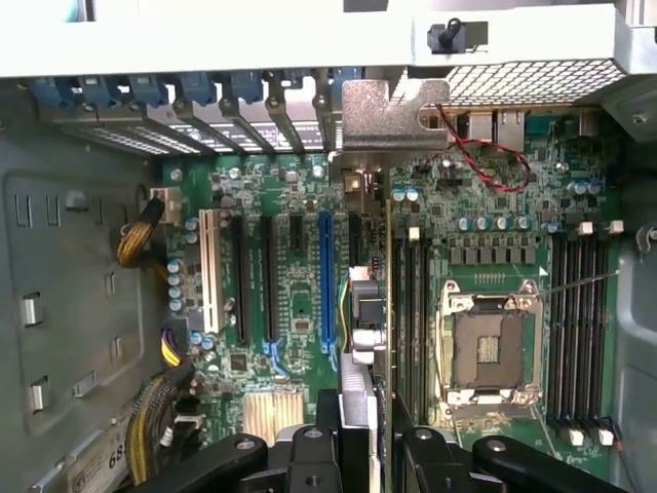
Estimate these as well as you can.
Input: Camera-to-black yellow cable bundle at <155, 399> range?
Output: about 22.2 centimetres
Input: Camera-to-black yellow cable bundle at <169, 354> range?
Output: about 26.1 centimetres
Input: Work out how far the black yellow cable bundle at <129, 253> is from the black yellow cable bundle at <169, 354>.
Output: about 7.6 centimetres
